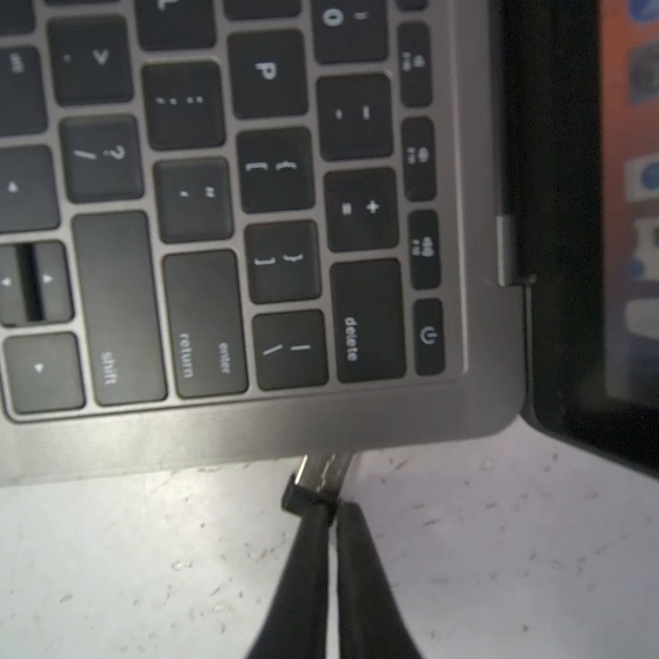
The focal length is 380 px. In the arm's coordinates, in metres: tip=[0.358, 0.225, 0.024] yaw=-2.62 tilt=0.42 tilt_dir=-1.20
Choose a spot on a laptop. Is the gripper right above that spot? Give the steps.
Laptop: at (184, 220)
Going straight down, the gripper lands at: (330, 527)
Offset right in the picture: about -0.034 m
Offset up in the picture: about 0.069 m
Picture right, in the arm's axes = (cos(yaw), sin(yaw)) = (cos(-2.62), sin(-2.62)) = (-0.867, -0.498)
Picture up, in the arm's axes = (-sin(yaw), cos(yaw)) = (0.498, -0.867)
Move = offset right * picture right + offset up * picture up = -0.034 * (-0.867, -0.498) + 0.069 * (0.498, -0.867) = (0.064, -0.043) m
Goal = tip + move = (0.358, 0.225) + (0.064, -0.043) = (0.422, 0.182) m
Distance to move = sqrt(0.064^2 + (-0.043)^2) = 0.077 m
Lined up (within 0.02 m)? 0.077 >= 0.02, so no
